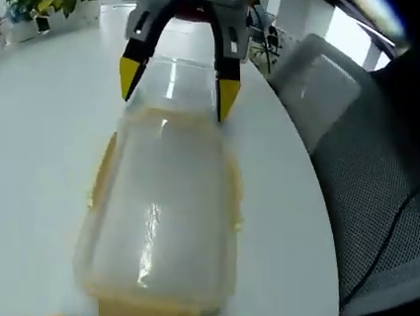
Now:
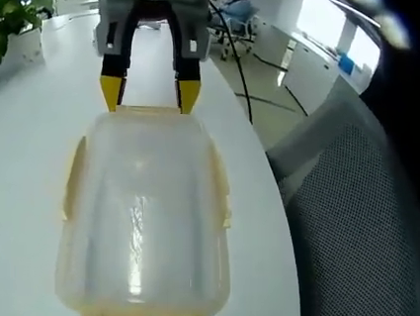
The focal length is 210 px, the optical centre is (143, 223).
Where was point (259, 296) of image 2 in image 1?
[269, 124]
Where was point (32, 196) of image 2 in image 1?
[104, 66]
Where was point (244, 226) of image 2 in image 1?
[252, 95]
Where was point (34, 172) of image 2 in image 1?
[105, 59]
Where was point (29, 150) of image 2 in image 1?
[100, 53]
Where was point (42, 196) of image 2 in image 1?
[112, 66]
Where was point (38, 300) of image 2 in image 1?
[100, 99]
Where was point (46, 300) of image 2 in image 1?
[108, 99]
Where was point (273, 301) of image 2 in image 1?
[281, 131]
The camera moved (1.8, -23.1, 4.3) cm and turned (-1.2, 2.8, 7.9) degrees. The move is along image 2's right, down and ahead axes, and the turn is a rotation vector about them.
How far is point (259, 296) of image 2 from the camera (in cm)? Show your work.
In image 1: (269, 124)
Lens distortion: too large to triangulate
Depth by eye ≈ 18.0 cm
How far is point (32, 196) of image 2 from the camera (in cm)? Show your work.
In image 1: (104, 66)
Lens distortion: too large to triangulate
Depth by eye ≈ 23.0 cm
